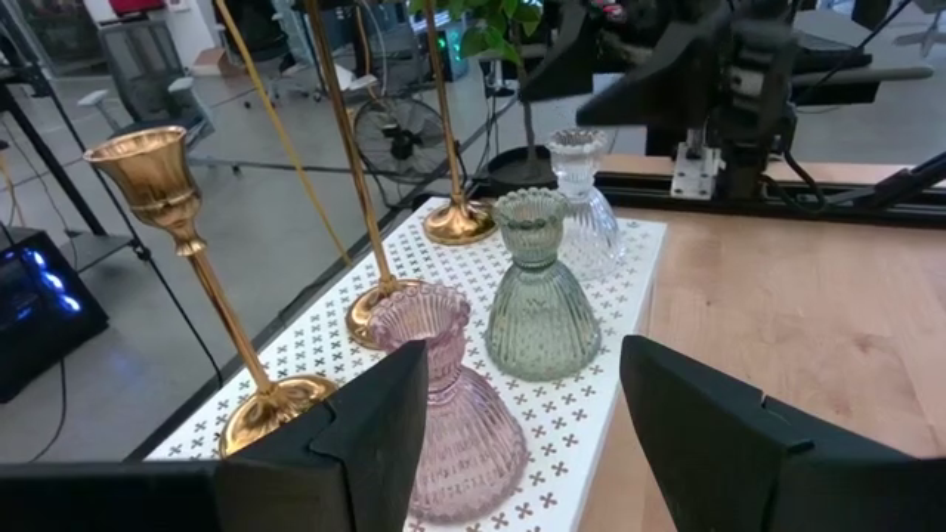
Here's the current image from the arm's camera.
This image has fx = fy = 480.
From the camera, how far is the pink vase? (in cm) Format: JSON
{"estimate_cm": 19.7}
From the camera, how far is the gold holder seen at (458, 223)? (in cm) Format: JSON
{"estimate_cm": 39.3}
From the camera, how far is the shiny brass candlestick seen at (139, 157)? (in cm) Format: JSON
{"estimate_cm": 15.8}
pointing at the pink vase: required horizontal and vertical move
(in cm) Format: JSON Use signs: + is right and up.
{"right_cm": -1.3, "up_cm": -8.8}
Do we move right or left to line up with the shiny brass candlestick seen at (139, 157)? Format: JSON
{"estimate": "left"}
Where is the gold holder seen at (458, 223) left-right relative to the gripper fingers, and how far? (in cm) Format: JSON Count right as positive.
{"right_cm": -2.6}
